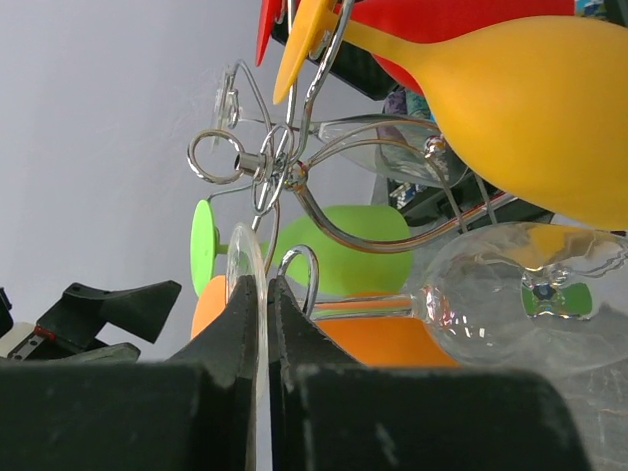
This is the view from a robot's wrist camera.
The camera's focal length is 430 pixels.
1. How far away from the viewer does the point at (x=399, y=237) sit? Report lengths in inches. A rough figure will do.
14
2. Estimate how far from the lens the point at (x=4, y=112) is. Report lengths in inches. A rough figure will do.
24
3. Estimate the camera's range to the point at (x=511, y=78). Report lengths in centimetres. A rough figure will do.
17
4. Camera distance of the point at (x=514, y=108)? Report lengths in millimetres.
173
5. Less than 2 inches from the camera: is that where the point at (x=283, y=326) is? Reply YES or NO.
NO
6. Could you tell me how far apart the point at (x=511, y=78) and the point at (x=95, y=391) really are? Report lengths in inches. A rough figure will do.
7
